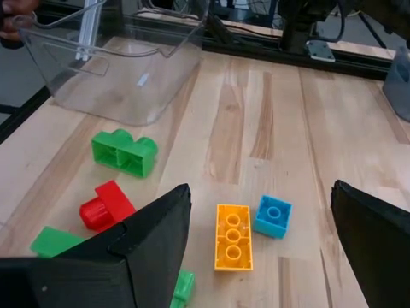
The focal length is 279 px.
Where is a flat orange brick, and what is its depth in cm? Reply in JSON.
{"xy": [233, 235], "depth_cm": 25.7}
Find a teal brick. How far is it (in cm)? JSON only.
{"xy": [273, 215], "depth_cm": 28.2}
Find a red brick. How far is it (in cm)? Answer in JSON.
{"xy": [106, 205], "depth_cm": 24.6}
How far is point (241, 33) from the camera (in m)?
0.602
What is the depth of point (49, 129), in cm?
34.4
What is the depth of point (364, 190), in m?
0.347
